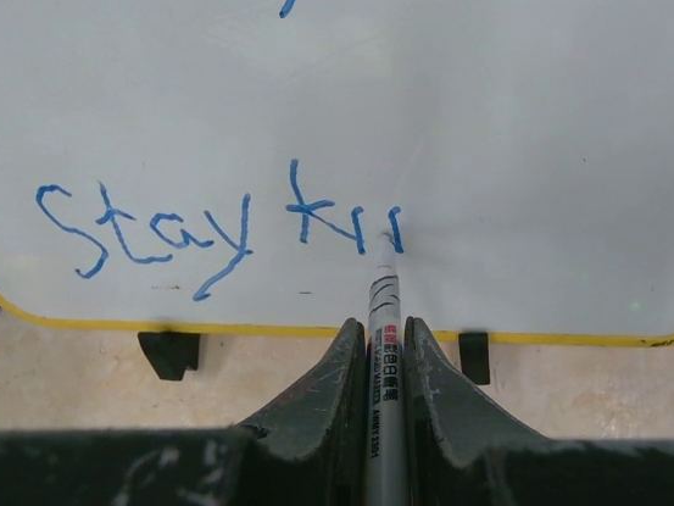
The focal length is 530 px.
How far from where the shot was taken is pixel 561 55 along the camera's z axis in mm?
150

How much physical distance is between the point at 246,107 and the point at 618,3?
0.403ft

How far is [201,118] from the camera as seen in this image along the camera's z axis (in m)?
0.199

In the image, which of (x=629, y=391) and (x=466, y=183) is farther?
(x=629, y=391)

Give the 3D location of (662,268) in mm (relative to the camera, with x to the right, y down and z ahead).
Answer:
(123, 6, 184)

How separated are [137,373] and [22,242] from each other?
3.54 inches

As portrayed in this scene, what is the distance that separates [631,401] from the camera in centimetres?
23.6

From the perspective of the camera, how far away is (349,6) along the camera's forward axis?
0.159 meters

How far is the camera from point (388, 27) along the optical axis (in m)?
0.159

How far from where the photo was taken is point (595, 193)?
17.4cm

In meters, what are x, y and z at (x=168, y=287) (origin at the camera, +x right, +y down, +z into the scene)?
(-0.079, 0.016, 0.264)

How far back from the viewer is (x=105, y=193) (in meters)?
0.236

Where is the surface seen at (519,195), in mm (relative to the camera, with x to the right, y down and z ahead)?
(66, -21, 183)

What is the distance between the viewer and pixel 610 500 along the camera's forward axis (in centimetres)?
2.9

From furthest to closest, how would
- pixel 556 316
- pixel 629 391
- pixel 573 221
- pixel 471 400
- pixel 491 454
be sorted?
pixel 629 391 > pixel 556 316 > pixel 573 221 > pixel 471 400 > pixel 491 454

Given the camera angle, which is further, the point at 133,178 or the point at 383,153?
the point at 133,178

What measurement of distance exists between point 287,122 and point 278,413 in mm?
130

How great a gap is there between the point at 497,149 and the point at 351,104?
5.2 cm

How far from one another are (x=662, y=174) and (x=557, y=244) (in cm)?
4.4

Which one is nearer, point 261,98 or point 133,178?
point 261,98

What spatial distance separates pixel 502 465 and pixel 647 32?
15.3cm

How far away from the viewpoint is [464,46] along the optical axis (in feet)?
0.512

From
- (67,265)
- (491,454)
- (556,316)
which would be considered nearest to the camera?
(491,454)
